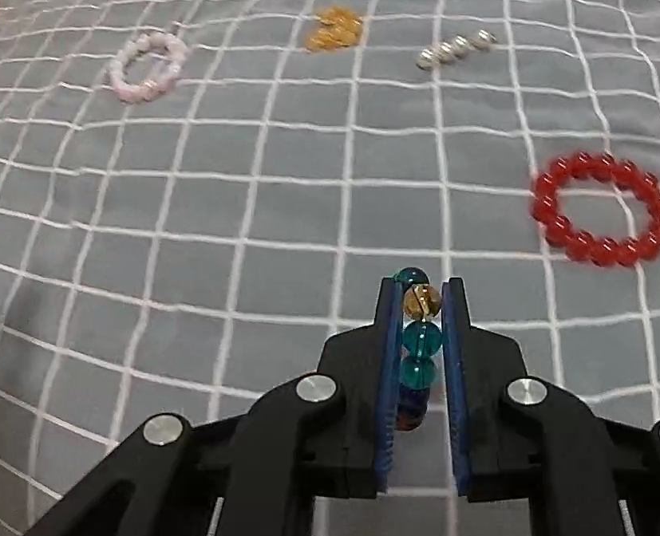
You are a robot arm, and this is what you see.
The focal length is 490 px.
* **the spot at [609, 329] distance from lens (cm):** 20.2
* **foreground pick, the spot at [310, 463] vs the spot at [226, 254]:** spot at [310, 463]
* **the spot at [153, 215] range from camera (cm):** 25.8
* **3D distance between the spot at [609, 329] and the spot at [331, 103] (cm):** 19.5
* **camera range to the spot at [192, 250] (cm):** 24.6
